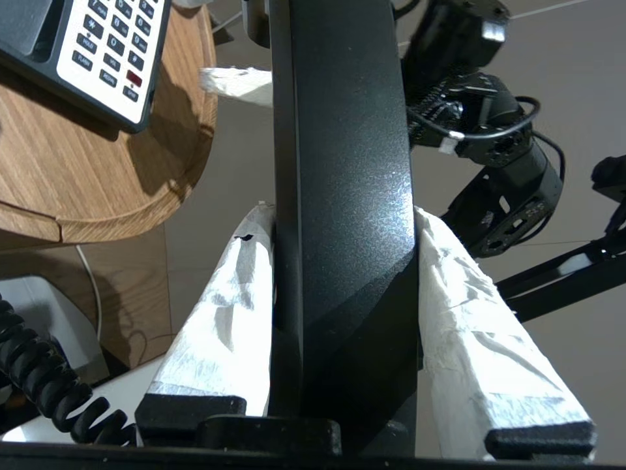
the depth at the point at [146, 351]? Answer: The point at [146, 351] sits about 45.7 inches away.
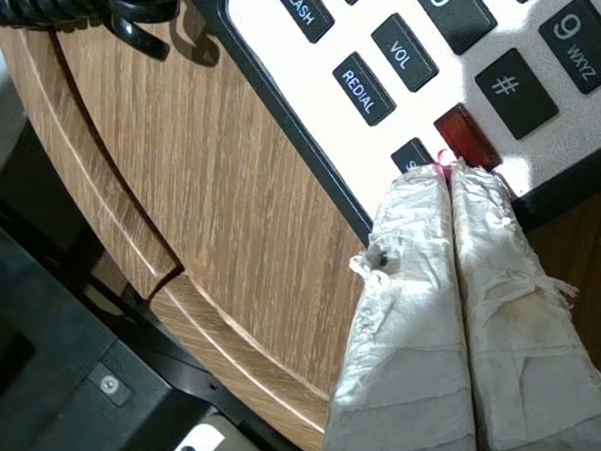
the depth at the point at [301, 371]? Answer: The point at [301, 371] sits about 7.9 inches away.
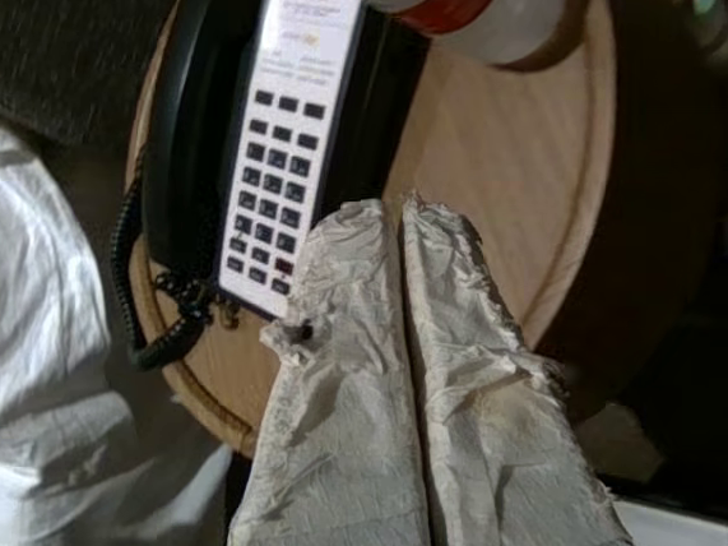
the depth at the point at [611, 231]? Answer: The point at [611, 231] sits about 16.1 inches away.
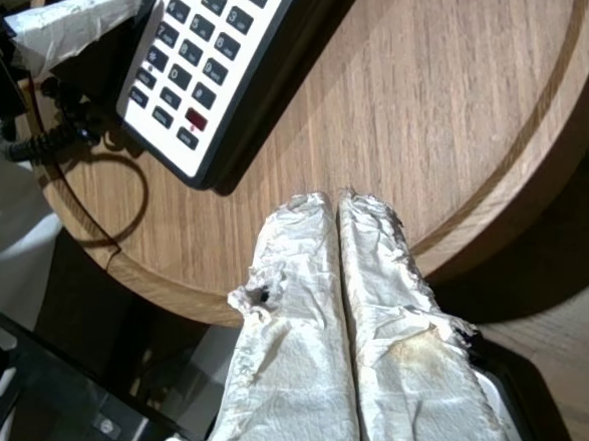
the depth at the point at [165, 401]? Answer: The point at [165, 401] sits about 32.9 inches away.
